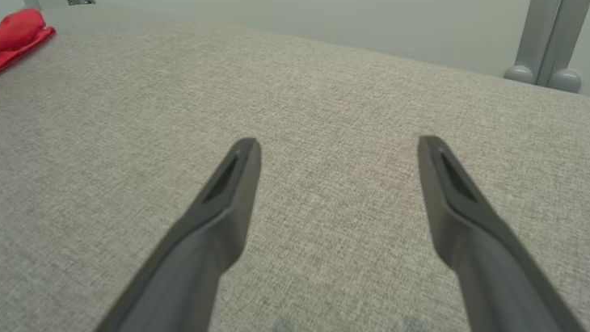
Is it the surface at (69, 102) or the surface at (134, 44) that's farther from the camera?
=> My answer is the surface at (134, 44).
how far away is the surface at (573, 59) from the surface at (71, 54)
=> approx 60.9 cm
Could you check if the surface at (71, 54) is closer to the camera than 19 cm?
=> No.
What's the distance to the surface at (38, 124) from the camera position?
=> Somewhere near 27.9 cm.
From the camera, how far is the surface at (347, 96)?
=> Depth: 27.0 cm.
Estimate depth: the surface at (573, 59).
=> About 51.0 cm from the camera.
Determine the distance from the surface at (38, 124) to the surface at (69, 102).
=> 2.9 cm or so.
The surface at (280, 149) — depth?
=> Maybe 23.2 cm.
